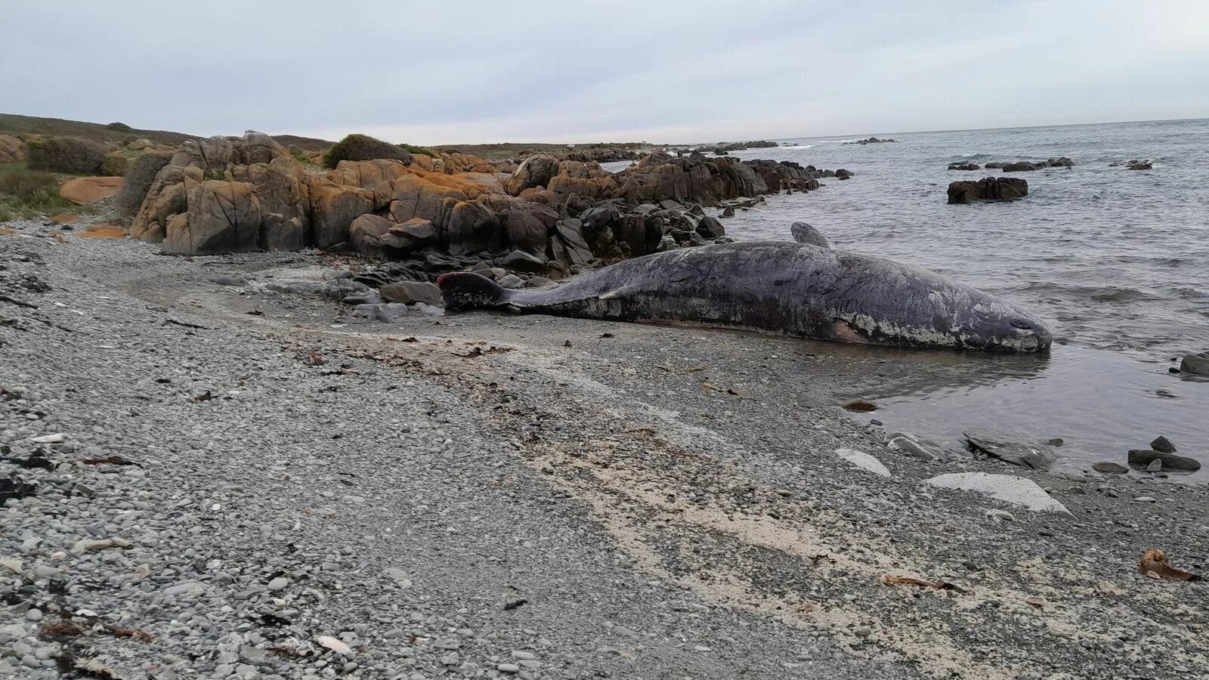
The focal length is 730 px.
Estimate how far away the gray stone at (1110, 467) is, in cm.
546.9
